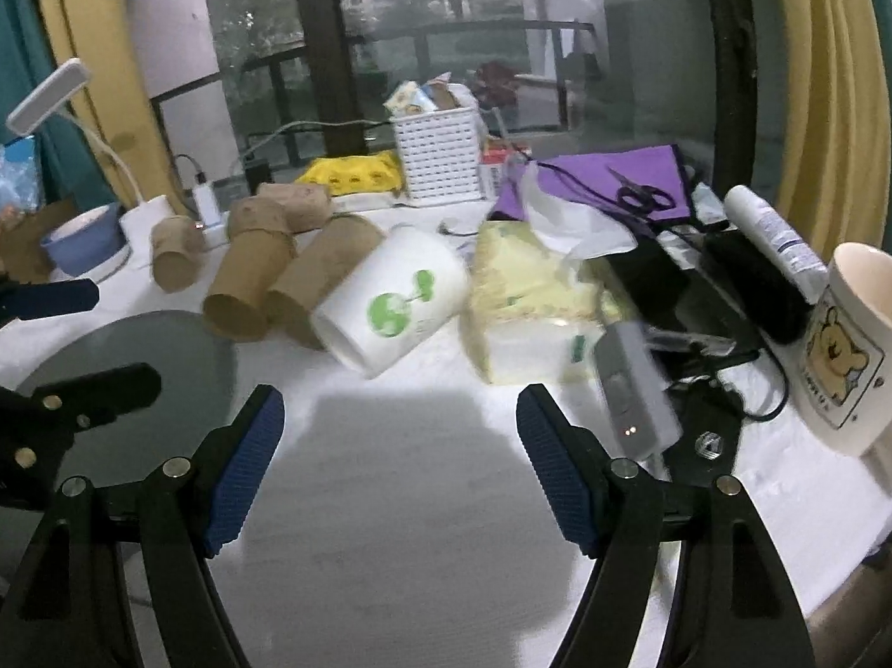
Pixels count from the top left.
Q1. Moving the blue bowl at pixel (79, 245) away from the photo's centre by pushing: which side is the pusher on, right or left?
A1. Right.

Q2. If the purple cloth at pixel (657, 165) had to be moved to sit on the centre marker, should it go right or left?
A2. Left.

